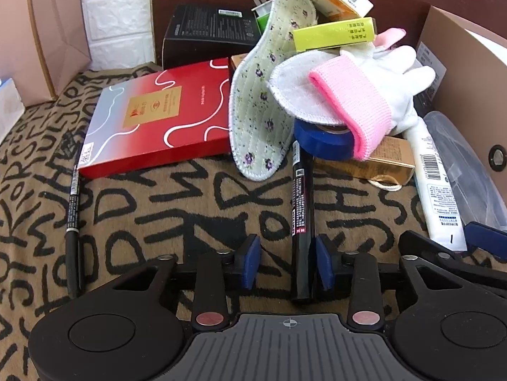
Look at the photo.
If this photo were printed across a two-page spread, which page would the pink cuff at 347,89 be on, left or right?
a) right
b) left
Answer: a) right
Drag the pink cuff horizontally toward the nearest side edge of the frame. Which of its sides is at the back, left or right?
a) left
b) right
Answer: a) left
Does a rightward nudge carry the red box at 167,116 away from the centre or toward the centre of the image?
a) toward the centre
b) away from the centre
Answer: a) toward the centre
